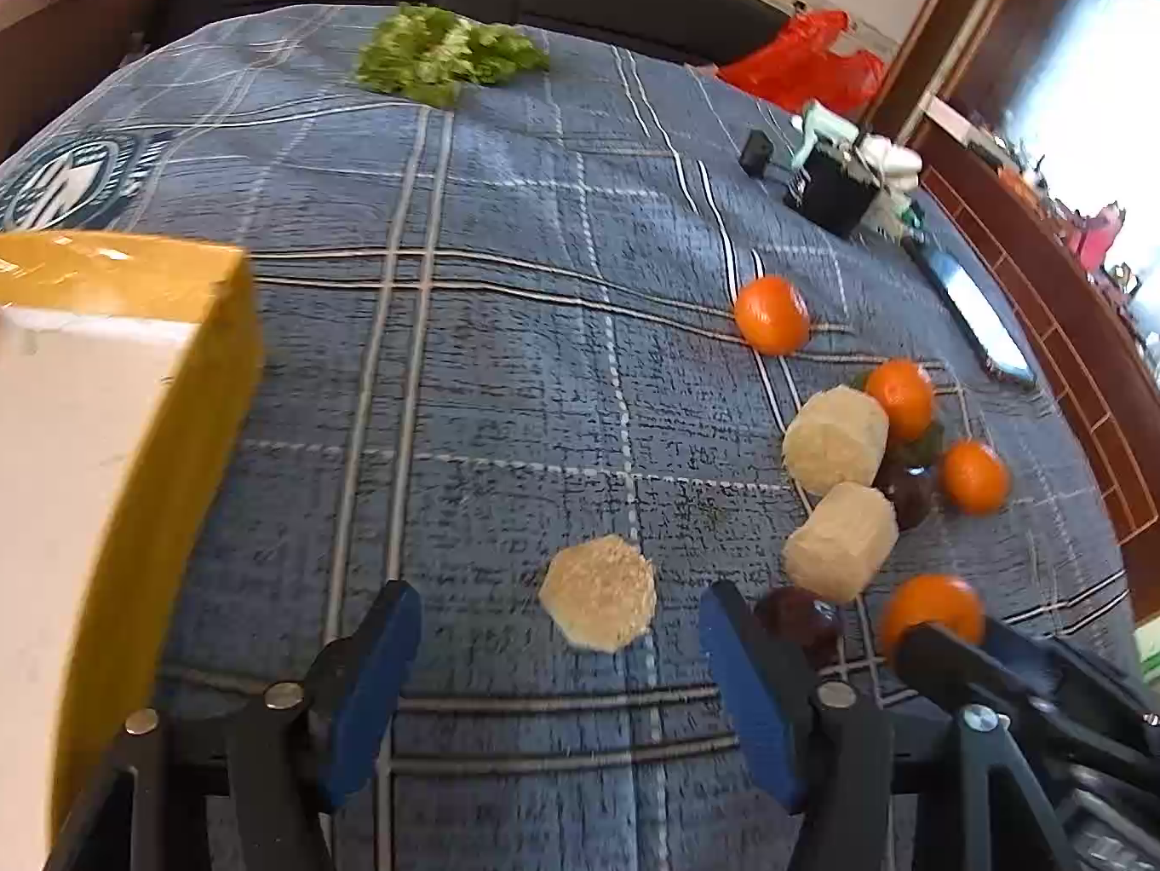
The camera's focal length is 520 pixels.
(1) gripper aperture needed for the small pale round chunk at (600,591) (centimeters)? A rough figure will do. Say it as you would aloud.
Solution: three centimetres
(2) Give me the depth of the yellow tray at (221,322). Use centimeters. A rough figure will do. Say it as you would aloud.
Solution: eleven centimetres
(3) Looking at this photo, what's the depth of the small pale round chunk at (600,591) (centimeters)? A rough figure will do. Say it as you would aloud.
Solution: twelve centimetres
